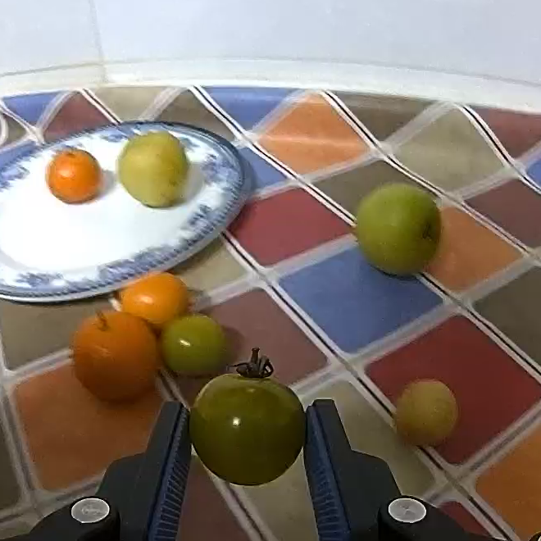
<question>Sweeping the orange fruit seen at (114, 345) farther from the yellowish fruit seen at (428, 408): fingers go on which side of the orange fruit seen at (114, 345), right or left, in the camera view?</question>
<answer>right</answer>
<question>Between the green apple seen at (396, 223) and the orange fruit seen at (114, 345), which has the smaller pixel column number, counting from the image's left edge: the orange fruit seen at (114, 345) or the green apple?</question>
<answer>the orange fruit</answer>
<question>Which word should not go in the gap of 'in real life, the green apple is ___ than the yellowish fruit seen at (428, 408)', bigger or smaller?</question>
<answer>smaller</answer>
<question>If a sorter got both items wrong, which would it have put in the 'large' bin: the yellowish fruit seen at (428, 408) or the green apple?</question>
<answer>the yellowish fruit</answer>
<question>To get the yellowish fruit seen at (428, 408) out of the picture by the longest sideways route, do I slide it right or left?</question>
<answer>left</answer>
